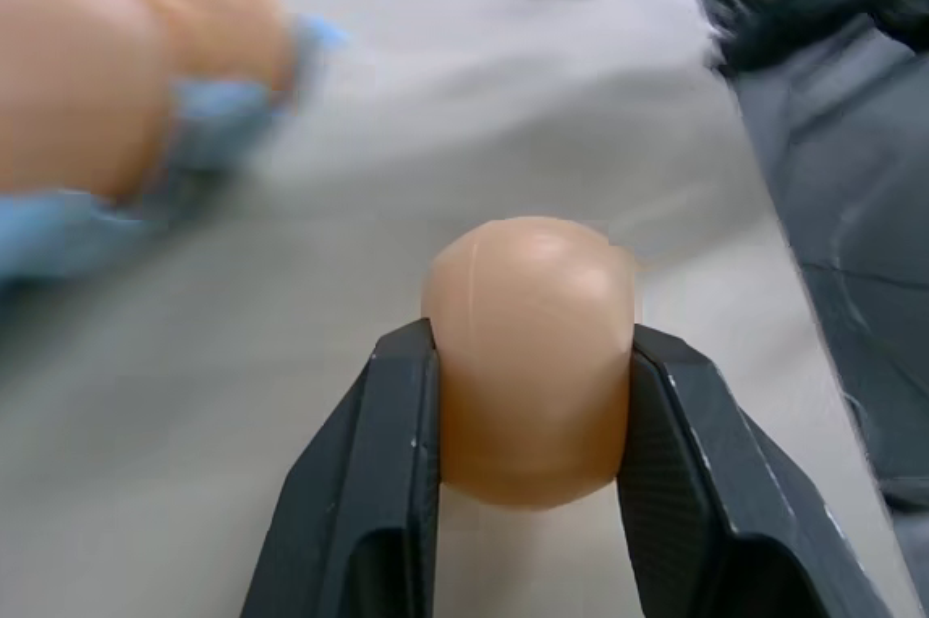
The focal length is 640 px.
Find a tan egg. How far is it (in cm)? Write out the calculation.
Pixel: (528, 304)
Edges: (528, 219), (528, 507)
Apparent size = 507 - 219 = 288 px
True size ≈ 4.1 cm
Depth = focal length * true size / apparent size = 640 * 4.1 / 288 = 9.1 cm
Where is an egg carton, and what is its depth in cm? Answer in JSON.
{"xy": [52, 233], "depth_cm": 10.5}
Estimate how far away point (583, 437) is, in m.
0.080
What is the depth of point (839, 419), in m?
0.140
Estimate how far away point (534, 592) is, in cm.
8.6
